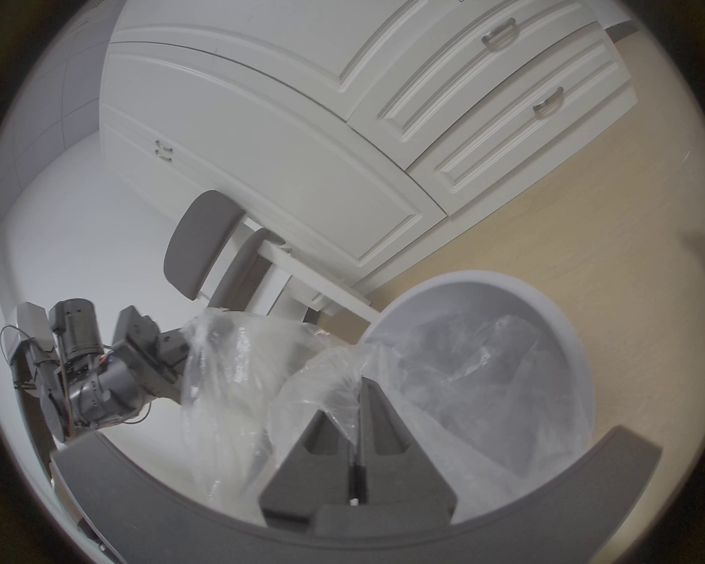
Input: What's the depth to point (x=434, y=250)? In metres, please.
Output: 0.595
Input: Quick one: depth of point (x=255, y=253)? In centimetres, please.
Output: 27.7
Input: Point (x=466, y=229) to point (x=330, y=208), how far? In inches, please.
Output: 16.4
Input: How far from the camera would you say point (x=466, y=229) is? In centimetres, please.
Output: 50.8
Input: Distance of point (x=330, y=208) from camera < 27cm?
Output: No.
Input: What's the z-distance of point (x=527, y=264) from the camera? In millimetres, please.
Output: 301
